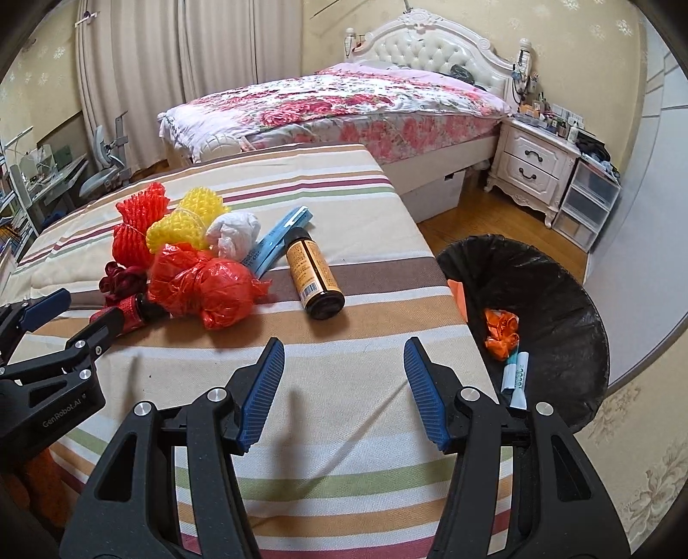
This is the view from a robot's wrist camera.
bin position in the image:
x=559, y=274
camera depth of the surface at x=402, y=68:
1679 mm
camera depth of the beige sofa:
No beige sofa in this image
